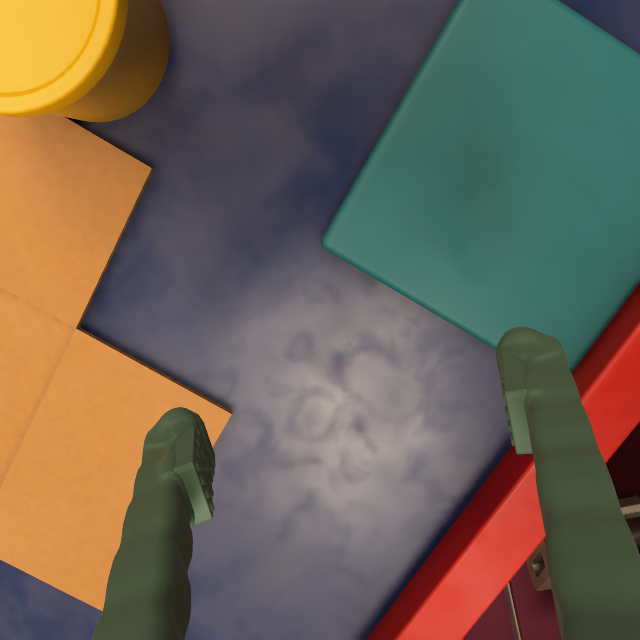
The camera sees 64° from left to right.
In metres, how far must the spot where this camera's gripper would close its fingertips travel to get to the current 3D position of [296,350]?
0.095

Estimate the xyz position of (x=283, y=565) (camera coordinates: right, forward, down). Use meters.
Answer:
(-0.021, 0.293, 0.141)

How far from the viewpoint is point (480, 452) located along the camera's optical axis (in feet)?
0.888

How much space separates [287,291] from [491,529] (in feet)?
0.510

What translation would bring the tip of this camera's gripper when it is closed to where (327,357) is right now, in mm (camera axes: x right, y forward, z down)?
(-6, 91, -8)

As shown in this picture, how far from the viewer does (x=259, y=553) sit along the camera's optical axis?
0.958 ft

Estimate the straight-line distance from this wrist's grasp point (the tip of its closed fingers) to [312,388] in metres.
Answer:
0.097

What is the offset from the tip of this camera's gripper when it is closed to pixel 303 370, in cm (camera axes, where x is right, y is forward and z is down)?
(-1.9, 9.4, -0.1)

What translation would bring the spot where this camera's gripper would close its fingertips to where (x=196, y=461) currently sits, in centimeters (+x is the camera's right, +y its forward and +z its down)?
(-4.4, -3.2, 1.1)

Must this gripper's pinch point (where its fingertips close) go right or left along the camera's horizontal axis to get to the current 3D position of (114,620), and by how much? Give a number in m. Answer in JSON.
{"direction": "left", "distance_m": 0.045}

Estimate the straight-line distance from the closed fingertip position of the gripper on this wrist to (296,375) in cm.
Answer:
9.7

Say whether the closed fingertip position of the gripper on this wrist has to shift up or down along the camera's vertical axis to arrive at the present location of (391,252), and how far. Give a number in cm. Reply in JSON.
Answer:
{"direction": "up", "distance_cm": 5.9}

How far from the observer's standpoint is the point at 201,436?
0.539ft

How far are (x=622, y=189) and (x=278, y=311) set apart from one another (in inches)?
6.61

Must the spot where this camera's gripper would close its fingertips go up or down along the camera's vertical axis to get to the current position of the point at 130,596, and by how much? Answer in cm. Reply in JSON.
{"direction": "down", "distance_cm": 2.3}

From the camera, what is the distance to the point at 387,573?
11.46 inches

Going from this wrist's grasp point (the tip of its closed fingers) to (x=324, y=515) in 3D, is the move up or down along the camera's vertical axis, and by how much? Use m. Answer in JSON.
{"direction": "down", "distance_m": 0.081}

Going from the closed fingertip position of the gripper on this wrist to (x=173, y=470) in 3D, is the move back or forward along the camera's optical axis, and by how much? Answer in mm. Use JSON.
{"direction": "back", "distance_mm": 36}

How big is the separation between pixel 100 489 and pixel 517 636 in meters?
0.973

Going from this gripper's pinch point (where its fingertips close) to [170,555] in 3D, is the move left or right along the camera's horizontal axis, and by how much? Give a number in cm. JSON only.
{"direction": "left", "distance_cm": 4.0}
